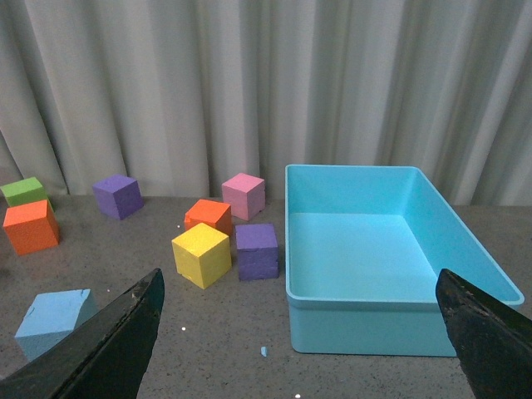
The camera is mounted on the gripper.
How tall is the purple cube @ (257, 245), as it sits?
6.4 centimeters.

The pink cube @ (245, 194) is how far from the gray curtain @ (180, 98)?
21.2 centimeters.

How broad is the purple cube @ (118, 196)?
8.5 centimeters.

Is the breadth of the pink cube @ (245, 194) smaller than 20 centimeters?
Yes.

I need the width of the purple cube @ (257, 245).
5.7 centimeters.

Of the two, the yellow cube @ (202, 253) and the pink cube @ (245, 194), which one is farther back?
The pink cube.

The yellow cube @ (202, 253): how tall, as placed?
6.6 centimeters.

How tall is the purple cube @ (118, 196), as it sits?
6.5 centimeters.

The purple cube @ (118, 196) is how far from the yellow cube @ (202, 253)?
26.9 centimeters.

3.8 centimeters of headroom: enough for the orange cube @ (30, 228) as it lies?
No.

